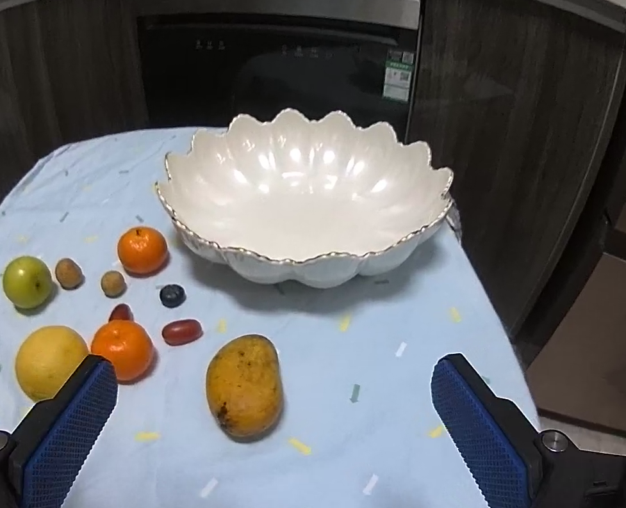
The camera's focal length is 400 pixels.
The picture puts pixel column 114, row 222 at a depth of 39.6 cm.
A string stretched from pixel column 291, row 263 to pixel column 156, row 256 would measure 13.8 cm.
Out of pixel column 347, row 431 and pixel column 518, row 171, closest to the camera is pixel column 347, row 431.
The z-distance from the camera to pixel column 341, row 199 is 44.1 cm.
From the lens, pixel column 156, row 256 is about 33.4 cm away.
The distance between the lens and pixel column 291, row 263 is 27.4 cm.
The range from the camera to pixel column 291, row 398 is 25.6 cm.
